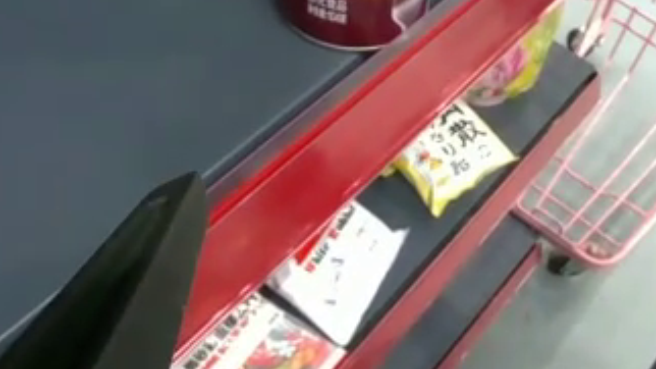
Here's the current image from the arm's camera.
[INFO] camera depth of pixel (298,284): 0.635 m
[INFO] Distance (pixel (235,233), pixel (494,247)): 0.971 m
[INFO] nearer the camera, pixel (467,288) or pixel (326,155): pixel (326,155)
